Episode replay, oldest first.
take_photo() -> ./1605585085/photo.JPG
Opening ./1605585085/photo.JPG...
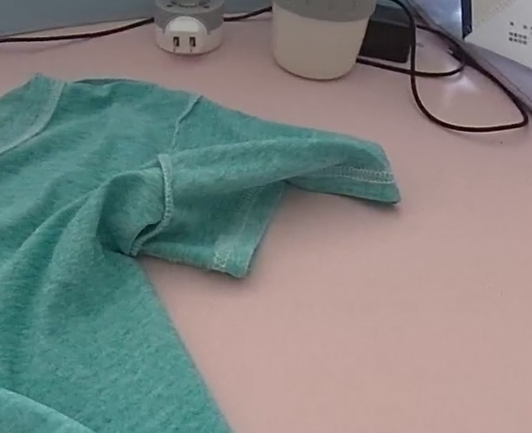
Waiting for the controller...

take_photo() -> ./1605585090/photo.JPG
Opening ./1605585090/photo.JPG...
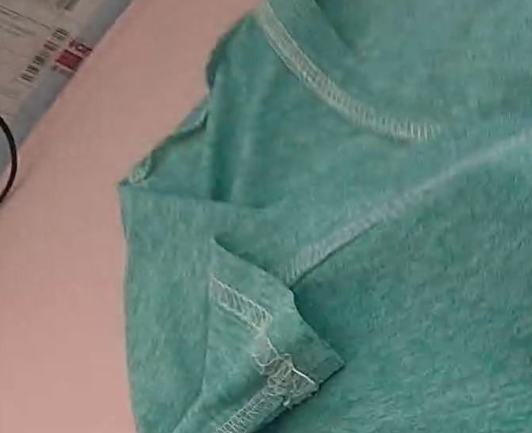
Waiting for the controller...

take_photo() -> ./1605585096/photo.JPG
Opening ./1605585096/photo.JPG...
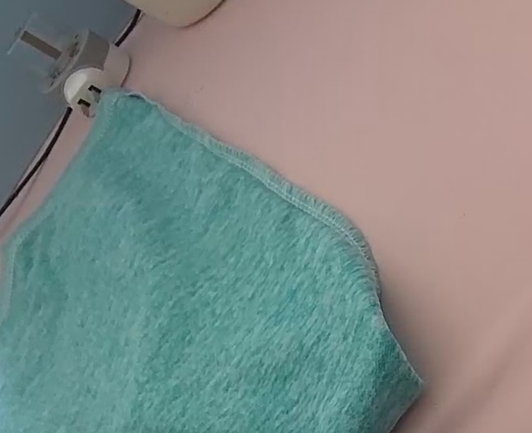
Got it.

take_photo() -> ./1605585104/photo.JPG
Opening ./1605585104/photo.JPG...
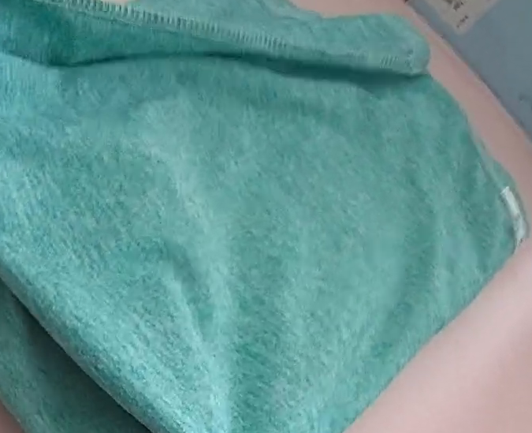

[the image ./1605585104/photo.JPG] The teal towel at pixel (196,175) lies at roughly 24.2cm from the camera.
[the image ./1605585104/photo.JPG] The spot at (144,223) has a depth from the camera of 20.6cm.
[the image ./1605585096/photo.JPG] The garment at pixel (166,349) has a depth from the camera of 21.7cm.
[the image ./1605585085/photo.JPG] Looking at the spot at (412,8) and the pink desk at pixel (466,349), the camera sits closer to the pink desk at pixel (466,349).
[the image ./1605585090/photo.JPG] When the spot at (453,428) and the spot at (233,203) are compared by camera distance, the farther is the spot at (233,203).
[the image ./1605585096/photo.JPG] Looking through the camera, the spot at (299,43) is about 28.1cm away.
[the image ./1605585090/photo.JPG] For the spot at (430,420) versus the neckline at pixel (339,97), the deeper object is the neckline at pixel (339,97).
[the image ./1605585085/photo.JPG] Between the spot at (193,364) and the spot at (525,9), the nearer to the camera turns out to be the spot at (193,364).
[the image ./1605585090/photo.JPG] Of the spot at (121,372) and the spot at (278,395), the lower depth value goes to the spot at (278,395).
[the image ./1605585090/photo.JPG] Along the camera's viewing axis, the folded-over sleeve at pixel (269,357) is 16.5cm out.
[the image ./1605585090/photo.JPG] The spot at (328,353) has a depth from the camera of 16.1cm.
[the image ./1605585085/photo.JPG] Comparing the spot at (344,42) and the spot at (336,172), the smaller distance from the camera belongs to the spot at (336,172).
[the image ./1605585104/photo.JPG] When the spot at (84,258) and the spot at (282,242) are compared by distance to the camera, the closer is the spot at (84,258).
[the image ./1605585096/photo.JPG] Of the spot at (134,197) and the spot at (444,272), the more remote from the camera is the spot at (134,197).
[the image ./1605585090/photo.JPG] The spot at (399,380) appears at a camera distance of 14.9cm.
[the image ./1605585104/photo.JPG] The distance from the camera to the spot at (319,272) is 24.5cm.
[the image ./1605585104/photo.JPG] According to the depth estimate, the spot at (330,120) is 31.1cm from the camera.
